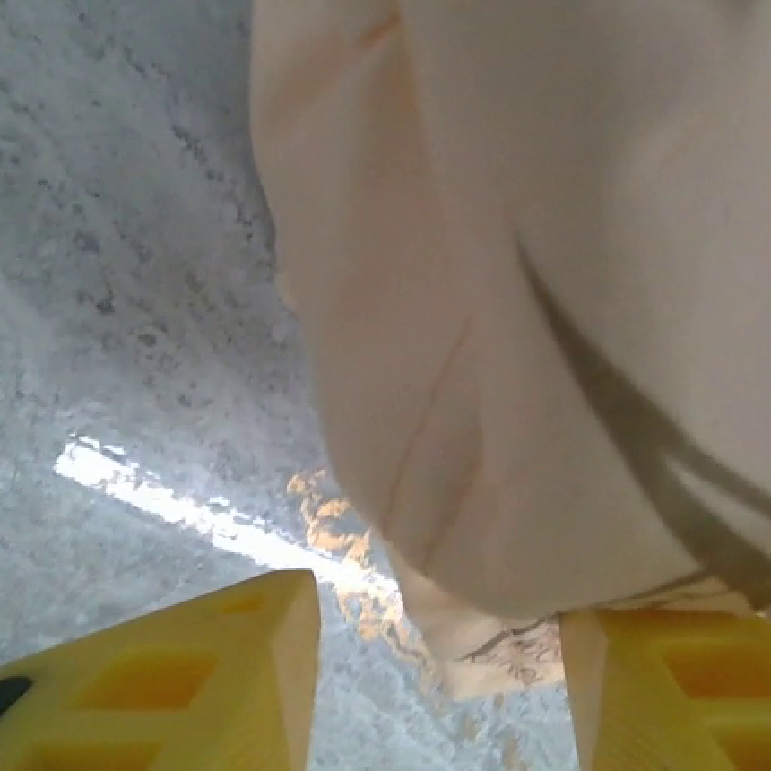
Estimate the distance from the camera to the t-shirt seen at (560,271). Use cm. No need to be exact. Number only.
6
lateral delta fingertips to the t-shirt seen at (560,271)
Use cm. No need to be exact.
right: 1
